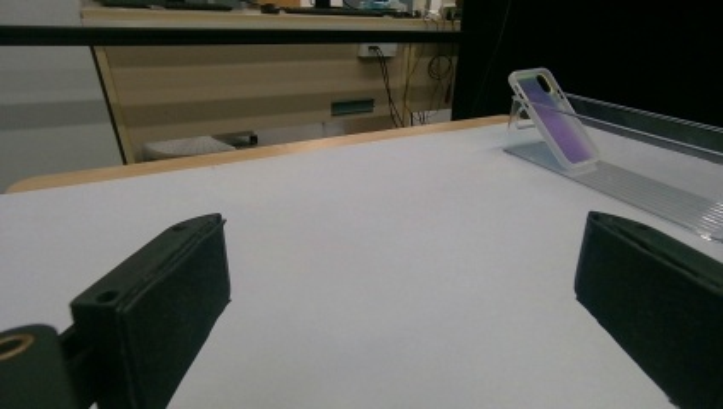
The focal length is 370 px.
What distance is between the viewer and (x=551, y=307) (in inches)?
9.41

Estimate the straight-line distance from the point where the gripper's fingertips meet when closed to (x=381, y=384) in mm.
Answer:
110

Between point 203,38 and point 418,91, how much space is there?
1.04m

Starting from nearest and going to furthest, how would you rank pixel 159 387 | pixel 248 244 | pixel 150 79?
pixel 159 387
pixel 248 244
pixel 150 79

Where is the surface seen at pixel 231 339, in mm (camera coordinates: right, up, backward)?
(-73, -76, -206)

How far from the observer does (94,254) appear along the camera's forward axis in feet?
0.88

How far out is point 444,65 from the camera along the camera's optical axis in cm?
174.6

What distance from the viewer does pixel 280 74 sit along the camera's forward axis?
141.1 cm

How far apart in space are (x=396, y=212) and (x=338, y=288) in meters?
0.12

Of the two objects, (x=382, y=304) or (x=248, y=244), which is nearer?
(x=382, y=304)

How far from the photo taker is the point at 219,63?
4.234 feet

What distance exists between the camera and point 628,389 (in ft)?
0.62

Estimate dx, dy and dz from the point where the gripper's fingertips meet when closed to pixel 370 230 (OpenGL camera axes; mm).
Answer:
(-2, -15, -198)

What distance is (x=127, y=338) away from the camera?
57mm

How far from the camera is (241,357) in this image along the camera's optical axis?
0.643 feet

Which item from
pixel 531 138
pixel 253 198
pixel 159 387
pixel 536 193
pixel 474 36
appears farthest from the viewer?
pixel 474 36

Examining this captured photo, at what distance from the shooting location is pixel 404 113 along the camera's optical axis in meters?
1.76

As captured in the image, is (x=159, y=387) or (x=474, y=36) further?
(x=474, y=36)

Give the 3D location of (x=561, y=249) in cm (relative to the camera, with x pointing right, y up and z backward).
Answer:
(16.2, -3.6, -29.9)

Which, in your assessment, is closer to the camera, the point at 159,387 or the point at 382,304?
the point at 159,387

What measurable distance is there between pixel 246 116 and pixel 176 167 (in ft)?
3.40

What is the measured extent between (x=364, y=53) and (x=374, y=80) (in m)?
0.13

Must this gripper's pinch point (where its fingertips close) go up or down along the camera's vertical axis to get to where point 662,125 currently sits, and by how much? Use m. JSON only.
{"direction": "up", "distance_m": 0.091}

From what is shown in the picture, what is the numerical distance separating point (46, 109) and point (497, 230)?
1342 mm

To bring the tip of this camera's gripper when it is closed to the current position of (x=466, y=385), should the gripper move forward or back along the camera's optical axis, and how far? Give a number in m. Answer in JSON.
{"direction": "forward", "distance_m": 0.073}

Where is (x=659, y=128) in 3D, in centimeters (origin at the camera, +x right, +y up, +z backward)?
(31.2, 8.0, -38.6)

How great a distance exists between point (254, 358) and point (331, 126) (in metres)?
1.69
